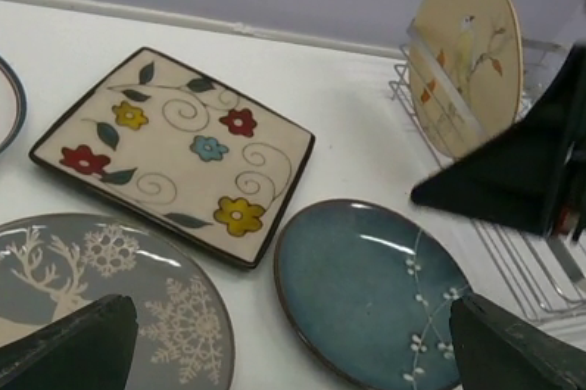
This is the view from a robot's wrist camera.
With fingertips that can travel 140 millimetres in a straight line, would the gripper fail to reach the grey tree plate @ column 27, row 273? Yes
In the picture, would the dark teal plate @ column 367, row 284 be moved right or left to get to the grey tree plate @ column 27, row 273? Left
